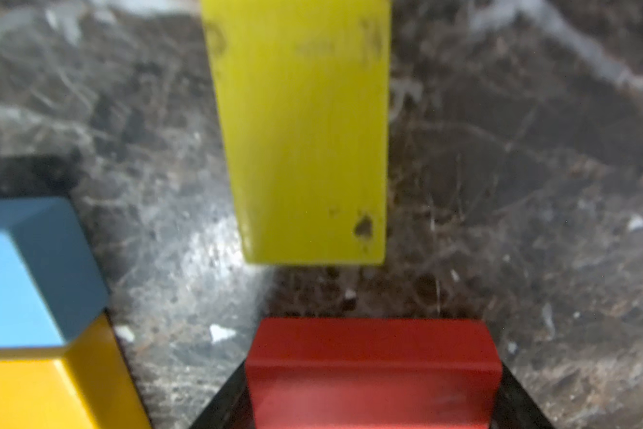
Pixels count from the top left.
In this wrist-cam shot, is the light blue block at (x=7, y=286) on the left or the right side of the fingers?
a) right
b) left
b

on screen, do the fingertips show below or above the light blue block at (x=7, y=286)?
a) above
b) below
b

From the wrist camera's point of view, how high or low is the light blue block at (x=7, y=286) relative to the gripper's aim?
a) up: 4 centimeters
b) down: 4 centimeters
a

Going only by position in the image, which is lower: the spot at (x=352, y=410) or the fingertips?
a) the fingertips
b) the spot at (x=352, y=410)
b

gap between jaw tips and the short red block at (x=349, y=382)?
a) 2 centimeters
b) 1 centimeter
a

